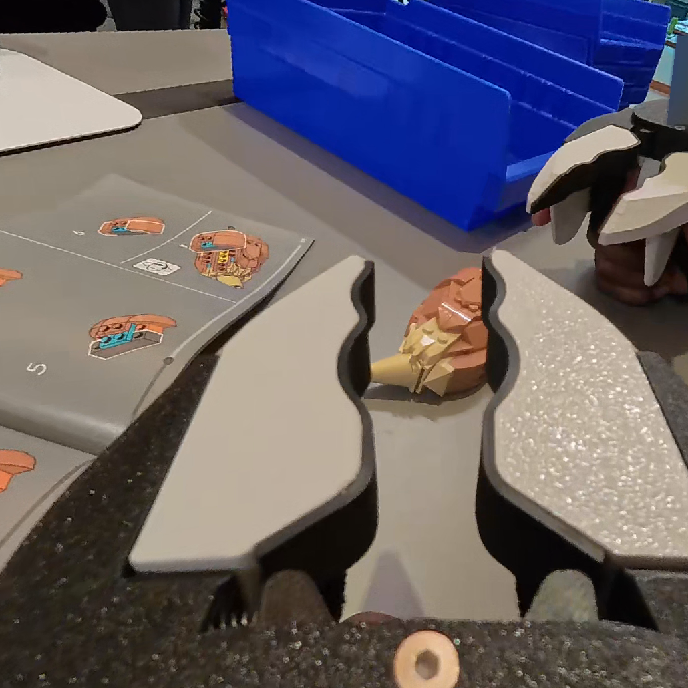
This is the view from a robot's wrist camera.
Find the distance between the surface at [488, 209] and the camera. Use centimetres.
35.9 cm
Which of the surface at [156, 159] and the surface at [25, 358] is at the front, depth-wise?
the surface at [25, 358]
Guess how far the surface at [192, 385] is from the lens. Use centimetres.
9.4 cm
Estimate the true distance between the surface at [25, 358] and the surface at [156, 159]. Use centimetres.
21.7 cm
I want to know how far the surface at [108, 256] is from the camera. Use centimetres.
26.5 cm
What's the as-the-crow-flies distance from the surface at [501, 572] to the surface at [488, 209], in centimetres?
25.0 cm
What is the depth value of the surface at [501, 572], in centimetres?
18.6 cm
